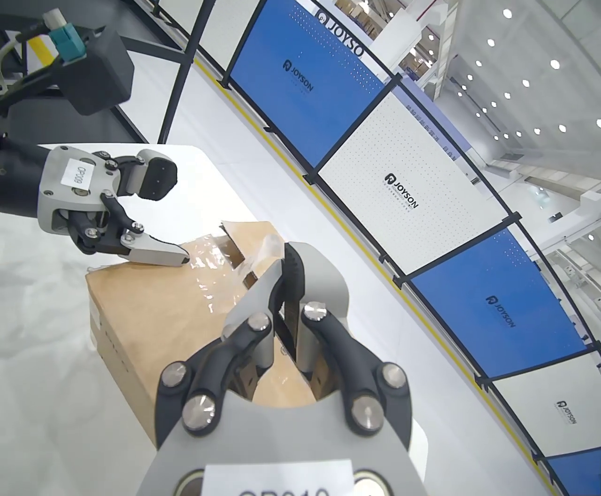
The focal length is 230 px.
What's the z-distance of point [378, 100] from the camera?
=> 1.90 metres
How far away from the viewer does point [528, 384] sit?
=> 2.08 metres
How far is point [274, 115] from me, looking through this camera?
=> 2.40 metres
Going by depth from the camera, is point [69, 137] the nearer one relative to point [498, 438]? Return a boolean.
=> true
